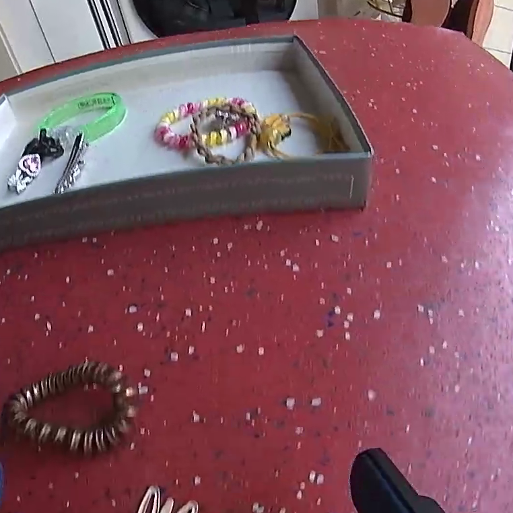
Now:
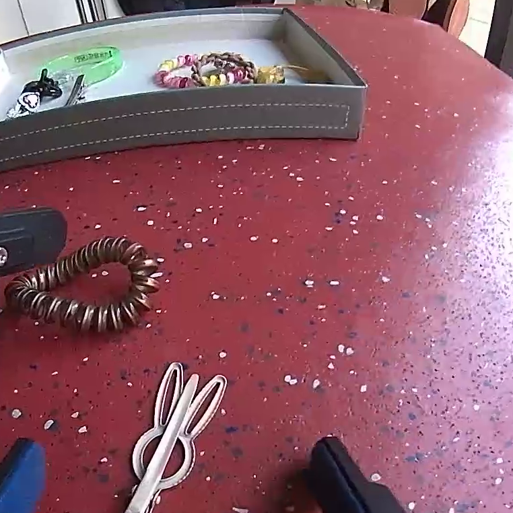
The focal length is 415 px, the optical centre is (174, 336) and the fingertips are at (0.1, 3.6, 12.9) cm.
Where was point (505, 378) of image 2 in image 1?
[483, 501]
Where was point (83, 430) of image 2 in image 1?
out of view
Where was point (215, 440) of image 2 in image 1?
out of view
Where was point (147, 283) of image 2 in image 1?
[128, 411]
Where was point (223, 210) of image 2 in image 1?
[212, 313]
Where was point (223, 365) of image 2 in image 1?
[196, 491]
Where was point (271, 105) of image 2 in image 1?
[269, 181]
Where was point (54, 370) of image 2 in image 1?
[50, 482]
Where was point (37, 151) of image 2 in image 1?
[34, 234]
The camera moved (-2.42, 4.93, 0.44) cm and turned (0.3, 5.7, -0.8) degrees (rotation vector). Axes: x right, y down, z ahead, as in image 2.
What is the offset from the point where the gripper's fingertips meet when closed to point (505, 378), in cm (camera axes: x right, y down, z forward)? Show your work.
Same point in image 1: (483, 501)
Lens distortion: too large to triangulate
Depth by eye ≈ 12.4 cm
Right of the camera ≈ 13.0 cm
Down from the camera ≈ 1.6 cm
From the fingertips = (right, down, depth) - fingertips = (13.0, 1.6, 12.4) - (0.1, 3.6, 12.9) = (12.9, -2.0, -0.5) cm
Between the fingers? no
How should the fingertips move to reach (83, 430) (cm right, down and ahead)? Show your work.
Same point in image 1: out of view, so can't triangulate
Depth by eye ≈ 13.7 cm
Right of the camera = (x - centre x) · depth / focal length = (83 - 174) · 13.7 / 415 = -3.0 cm
Down from the camera = (y - centre y) · depth / focal length = (430 - 336) · 13.7 / 415 = 3.1 cm
From the fingertips = (right, down, depth) - fingertips = (-3.0, 3.1, 13.7) - (0.1, 3.6, 12.9) = (-3.1, -0.5, 0.8) cm
Between the fingers? maybe
